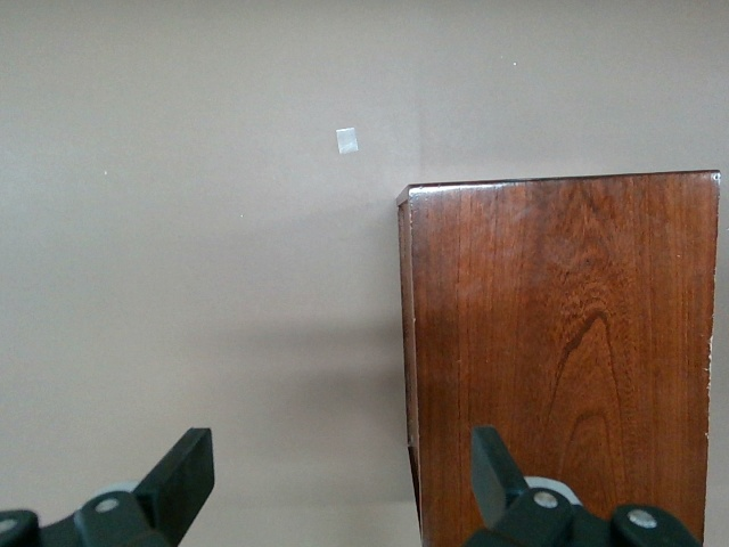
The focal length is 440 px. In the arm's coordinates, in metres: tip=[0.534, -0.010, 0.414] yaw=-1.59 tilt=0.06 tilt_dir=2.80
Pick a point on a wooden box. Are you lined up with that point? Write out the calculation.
Wooden box: pixel (570, 342)
Going straight down, the gripper lands at: (367, 278)
Gap right in the image ≈ 0.179 m
Gap up in the image ≈ -0.027 m
Image right, in the arm's axes = (cos(yaw), sin(yaw)) = (cos(-1.59), sin(-1.59)) = (-0.019, -1.000)
Image up, in the arm's axes = (-sin(yaw), cos(yaw)) = (1.000, -0.019)
Move = gap right × image right + gap up × image up = 0.179 × (-0.019, -1.000) + (-0.027) × (1.000, -0.019) = (-0.030, -0.178) m
New position = tip + move = (0.534, -0.010) + (-0.030, -0.178) = (0.504, -0.188) m
Distance to move = √((-0.030)² + (-0.178)²) = 0.181 m
Lined up (within 0.02 m)? 0.181 ≥ 0.02, so no
